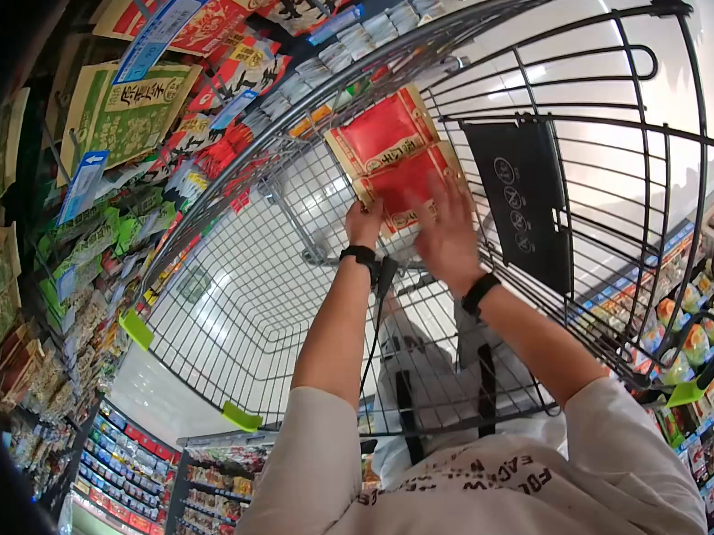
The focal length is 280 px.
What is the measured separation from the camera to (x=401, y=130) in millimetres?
494

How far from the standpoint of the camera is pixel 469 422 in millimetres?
422

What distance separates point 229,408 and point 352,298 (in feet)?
1.36

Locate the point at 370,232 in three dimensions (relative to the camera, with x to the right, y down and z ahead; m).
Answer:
(0.023, -0.061, 0.493)

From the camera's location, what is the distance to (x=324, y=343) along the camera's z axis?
0.35 m

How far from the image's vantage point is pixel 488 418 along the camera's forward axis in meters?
0.41

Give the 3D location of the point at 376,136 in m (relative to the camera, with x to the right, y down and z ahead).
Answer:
(0.032, -0.256, 0.506)

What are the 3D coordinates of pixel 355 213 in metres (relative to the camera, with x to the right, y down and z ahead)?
(-0.005, -0.103, 0.533)

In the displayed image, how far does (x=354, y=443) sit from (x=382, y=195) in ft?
1.43

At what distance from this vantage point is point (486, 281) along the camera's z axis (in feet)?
1.24

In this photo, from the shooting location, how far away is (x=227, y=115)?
1.301 feet

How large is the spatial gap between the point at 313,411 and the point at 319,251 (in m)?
0.44

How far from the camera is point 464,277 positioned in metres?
0.37

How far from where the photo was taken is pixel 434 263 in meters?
0.40

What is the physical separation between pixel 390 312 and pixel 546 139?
1.679ft

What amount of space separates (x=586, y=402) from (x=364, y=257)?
1.263 ft

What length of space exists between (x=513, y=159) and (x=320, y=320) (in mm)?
333

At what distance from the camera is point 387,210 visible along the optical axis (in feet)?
1.83
